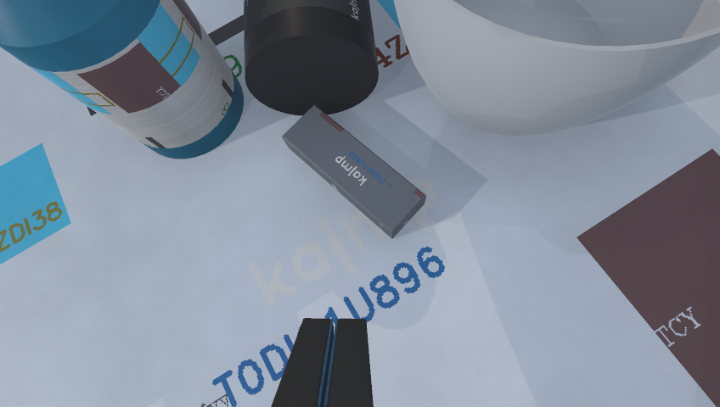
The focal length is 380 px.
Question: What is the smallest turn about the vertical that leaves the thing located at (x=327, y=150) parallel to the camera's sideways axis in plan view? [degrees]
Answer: 43

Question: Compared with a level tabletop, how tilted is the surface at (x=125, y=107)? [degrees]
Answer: 90

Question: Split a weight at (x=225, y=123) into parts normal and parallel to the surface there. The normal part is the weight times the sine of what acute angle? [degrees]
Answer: 0

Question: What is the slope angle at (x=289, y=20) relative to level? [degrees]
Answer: 5

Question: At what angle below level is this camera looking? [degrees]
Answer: 73

